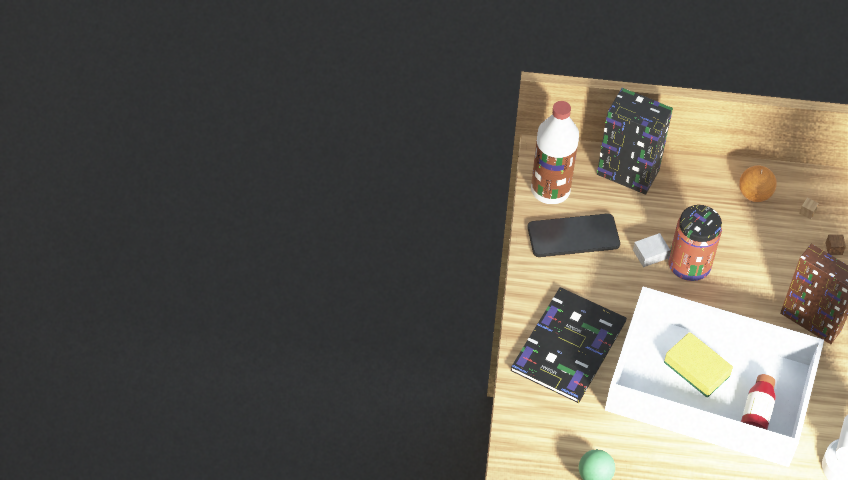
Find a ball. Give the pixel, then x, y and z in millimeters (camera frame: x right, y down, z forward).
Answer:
[596, 465], at (264, 345, 2655)

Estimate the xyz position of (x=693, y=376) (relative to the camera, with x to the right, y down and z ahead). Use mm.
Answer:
(432, 219, 2779)

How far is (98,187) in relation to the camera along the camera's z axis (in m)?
4.17

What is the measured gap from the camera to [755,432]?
105.41 inches

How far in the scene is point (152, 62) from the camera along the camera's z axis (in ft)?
14.43

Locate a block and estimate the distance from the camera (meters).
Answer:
(809,208), 2.990 meters

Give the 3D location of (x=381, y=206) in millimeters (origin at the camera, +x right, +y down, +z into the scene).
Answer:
(-102, -80, 4154)

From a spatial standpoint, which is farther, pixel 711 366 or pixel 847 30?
pixel 847 30

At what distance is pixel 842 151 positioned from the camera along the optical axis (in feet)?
9.97

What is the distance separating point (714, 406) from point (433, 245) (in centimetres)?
140.8

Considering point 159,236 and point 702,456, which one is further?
point 159,236

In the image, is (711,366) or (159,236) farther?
(159,236)

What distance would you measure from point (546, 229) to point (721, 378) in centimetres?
40.6

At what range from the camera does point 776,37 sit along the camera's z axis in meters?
4.50

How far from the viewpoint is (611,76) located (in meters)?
4.41

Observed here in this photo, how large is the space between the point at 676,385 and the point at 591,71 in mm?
1749

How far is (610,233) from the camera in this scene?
9.732 feet

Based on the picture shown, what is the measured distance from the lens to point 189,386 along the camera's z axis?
3.85 metres

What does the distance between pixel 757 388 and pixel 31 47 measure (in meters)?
2.37
